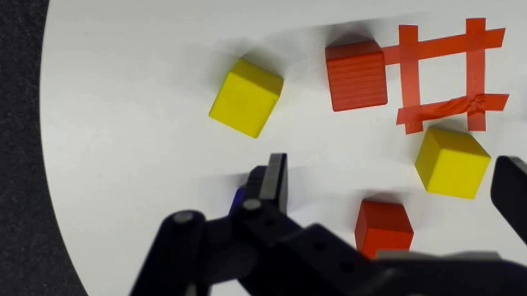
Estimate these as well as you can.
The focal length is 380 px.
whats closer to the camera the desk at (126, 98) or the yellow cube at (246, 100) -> the yellow cube
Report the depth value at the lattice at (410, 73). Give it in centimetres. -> 37.6 centimetres
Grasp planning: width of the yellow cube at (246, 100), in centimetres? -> 4.9 centimetres
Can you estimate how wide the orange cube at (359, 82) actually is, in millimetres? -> 49 millimetres
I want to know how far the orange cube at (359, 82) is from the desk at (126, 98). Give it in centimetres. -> 24.0 centimetres
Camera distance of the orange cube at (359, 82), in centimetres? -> 32.6 centimetres
